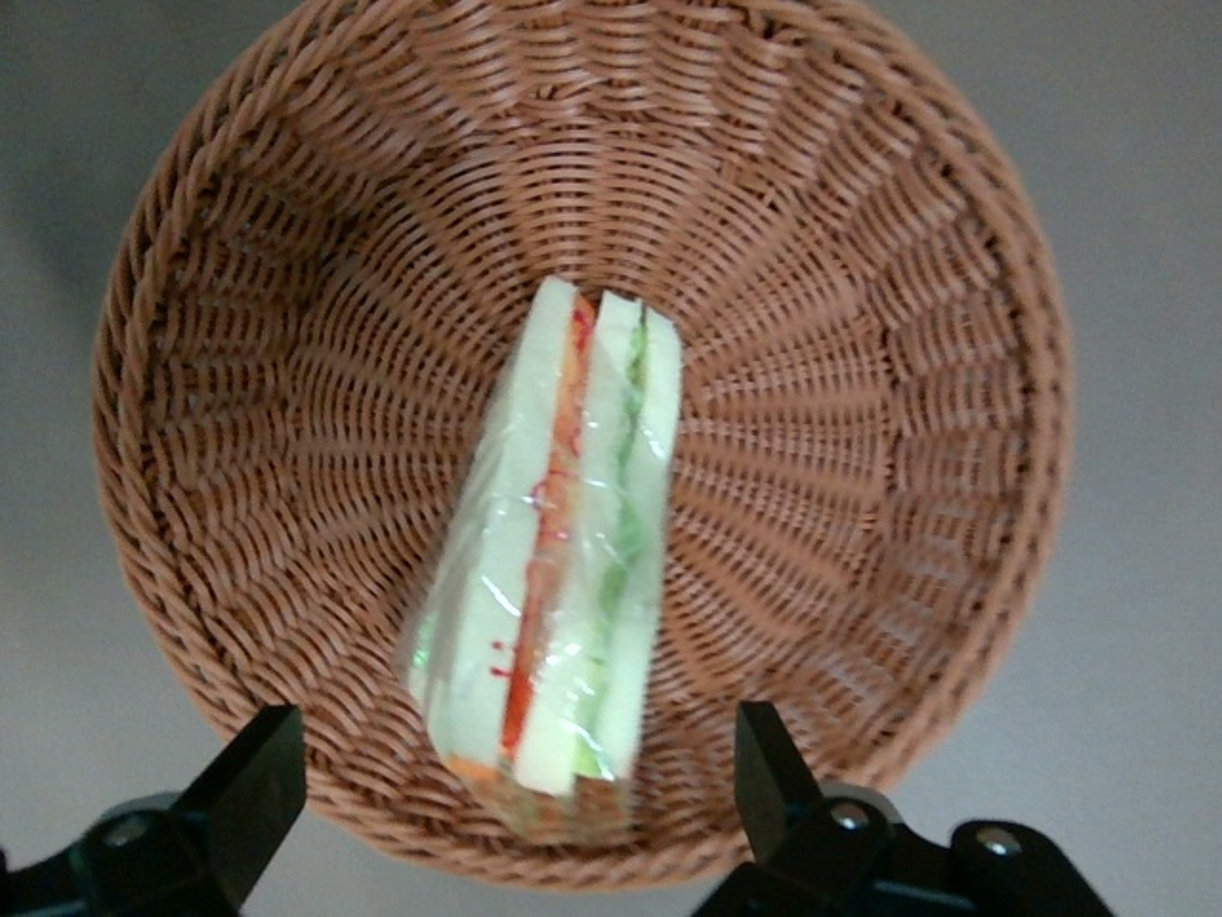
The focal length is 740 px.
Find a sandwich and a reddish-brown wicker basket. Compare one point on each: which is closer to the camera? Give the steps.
Sandwich: pixel (556, 554), depth: about 18.2 cm
Reddish-brown wicker basket: pixel (860, 383), depth: about 26.4 cm
Depths: 18.2 < 26.4
Answer: sandwich
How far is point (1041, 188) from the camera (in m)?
0.269
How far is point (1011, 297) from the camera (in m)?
0.227
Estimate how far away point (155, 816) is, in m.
0.105
